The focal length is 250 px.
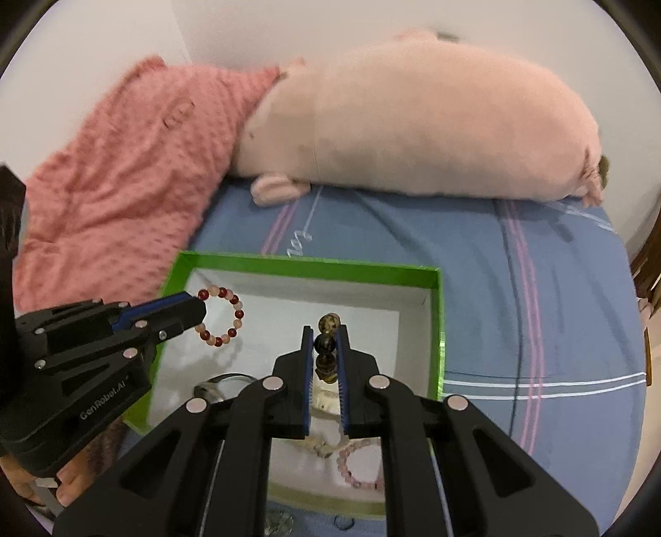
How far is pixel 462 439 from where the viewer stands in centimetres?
5.1

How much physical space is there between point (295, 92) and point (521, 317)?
1.396 ft

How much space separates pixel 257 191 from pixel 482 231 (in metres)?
0.324

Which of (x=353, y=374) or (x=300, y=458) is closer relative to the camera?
(x=353, y=374)

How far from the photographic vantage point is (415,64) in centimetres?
23.1

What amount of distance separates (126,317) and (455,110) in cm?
36.1

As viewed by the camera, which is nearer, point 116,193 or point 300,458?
point 300,458

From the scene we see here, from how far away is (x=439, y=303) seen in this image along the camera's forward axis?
0.188m

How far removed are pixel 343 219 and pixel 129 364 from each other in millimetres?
307

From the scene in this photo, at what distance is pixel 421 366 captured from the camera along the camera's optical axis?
0.219m

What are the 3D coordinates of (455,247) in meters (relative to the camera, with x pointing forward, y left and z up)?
(0.295, -0.164, 0.029)

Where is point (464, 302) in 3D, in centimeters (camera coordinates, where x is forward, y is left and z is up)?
(25.6, -15.6, -3.6)

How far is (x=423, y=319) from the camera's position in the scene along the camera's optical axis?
0.243 meters

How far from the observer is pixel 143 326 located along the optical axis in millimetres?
100

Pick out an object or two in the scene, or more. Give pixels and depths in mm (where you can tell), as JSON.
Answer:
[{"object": "blue striped bed", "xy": [517, 281], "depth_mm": 254}, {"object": "red-and-pink bracelet", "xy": [223, 316]}]

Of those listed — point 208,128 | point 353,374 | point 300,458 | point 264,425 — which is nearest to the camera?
point 264,425

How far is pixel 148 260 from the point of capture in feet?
0.903

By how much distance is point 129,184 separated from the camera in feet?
0.865
